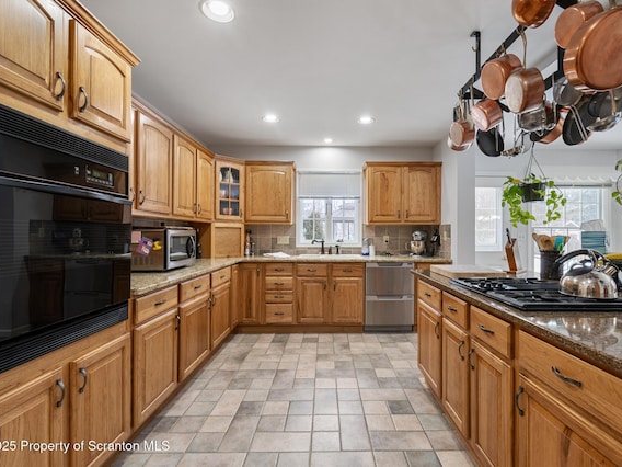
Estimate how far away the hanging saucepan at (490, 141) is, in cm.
221.5
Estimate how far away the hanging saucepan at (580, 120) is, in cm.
163.6
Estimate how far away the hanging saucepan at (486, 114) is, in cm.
180.7
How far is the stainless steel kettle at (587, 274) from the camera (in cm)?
136.7
